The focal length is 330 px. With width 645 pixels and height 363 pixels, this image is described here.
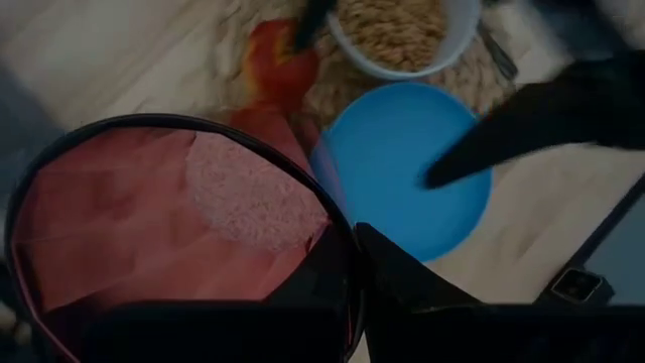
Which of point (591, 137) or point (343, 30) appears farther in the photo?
point (343, 30)

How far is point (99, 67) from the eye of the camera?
345 millimetres

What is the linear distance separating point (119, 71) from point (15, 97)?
10.2cm

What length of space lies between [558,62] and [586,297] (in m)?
0.30

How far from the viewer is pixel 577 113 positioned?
0.12m

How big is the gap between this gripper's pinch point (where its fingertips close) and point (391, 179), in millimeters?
274

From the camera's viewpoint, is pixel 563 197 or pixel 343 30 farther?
pixel 563 197

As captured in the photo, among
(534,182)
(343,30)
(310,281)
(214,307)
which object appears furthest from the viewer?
(534,182)

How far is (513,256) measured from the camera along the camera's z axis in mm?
427

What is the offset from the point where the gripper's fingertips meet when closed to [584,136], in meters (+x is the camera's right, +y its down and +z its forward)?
(0.090, -0.038, 0.015)

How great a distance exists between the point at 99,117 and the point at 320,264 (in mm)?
375

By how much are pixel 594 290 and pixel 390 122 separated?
31.9 centimetres

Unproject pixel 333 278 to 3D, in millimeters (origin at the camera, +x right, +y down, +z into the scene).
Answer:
(2, 20, 68)

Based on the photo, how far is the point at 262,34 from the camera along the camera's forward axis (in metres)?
0.28

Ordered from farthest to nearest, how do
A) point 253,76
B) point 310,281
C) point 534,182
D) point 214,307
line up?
point 534,182 > point 253,76 > point 310,281 > point 214,307

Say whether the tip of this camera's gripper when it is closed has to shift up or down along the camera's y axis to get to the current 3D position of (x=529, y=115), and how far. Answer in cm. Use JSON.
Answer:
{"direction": "up", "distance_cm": 4.7}

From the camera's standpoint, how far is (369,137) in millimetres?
367

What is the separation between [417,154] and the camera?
0.38 m

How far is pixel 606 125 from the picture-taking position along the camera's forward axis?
0.12 m

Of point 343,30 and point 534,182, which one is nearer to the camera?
point 343,30

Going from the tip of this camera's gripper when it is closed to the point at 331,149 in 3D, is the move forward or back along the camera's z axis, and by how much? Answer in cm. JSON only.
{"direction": "forward", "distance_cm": 24.5}

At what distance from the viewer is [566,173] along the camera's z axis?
1.428 ft

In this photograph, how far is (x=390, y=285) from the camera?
0.218ft

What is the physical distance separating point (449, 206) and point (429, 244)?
5.2cm

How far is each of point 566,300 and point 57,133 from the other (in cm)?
62.0

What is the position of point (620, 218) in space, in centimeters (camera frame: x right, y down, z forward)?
(41.0, 4.7, 44.7)

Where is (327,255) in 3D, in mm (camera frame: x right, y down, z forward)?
(1, 17, 80)
